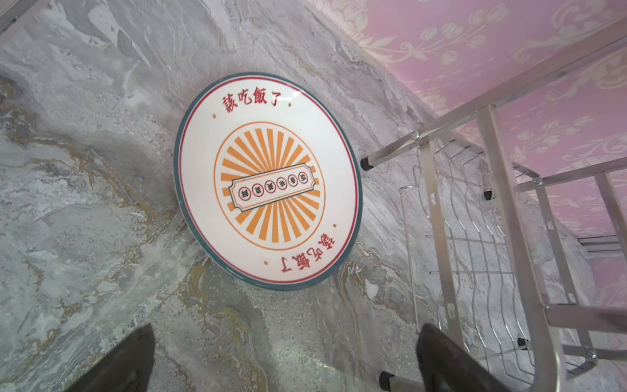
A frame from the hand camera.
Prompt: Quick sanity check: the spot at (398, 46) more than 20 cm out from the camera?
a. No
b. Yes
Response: b

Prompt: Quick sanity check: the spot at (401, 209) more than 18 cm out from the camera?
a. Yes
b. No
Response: a

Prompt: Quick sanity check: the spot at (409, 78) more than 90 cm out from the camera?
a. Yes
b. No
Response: b

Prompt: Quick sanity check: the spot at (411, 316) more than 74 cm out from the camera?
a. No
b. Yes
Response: a

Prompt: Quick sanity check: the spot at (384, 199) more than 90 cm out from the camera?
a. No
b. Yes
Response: a

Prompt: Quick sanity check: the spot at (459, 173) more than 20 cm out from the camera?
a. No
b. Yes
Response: b

